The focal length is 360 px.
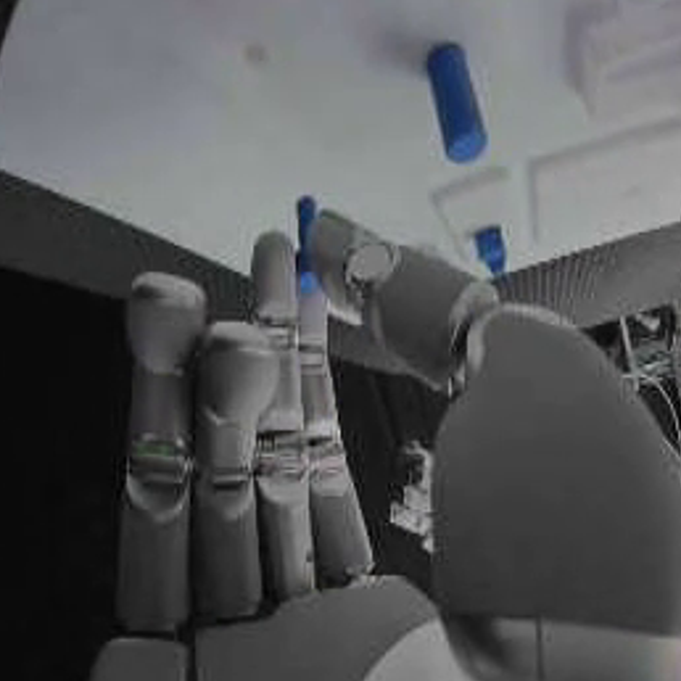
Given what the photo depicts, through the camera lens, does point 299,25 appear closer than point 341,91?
Yes

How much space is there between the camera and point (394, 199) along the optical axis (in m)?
0.224

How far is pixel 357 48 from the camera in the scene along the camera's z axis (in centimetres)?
12.8

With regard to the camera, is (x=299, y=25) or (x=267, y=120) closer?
(x=299, y=25)

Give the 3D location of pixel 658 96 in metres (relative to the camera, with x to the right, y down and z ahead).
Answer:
(0.172, -0.115, 0.129)

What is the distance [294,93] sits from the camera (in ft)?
0.472

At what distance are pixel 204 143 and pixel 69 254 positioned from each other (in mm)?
152

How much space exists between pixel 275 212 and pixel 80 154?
0.119m

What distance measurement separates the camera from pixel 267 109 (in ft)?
0.489

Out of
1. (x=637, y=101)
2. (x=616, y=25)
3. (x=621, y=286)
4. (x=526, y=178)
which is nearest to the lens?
(x=616, y=25)

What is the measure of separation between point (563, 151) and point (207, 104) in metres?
0.201

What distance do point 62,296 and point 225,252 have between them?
6.34 inches

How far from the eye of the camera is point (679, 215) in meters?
0.238

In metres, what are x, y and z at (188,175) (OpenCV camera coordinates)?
(-0.083, -0.072, 0.178)

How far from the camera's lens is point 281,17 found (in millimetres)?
111

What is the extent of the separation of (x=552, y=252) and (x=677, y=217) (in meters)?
0.140

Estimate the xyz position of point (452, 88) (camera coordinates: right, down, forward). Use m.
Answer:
(0.040, -0.076, 0.115)

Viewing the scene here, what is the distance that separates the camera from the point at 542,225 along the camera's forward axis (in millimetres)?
257

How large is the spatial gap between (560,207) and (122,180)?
292 millimetres

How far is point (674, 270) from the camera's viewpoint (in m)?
0.365

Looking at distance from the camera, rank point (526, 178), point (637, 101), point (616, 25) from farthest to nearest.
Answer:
point (526, 178), point (637, 101), point (616, 25)

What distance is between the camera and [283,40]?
0.392 feet

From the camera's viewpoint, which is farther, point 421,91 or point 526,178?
point 526,178
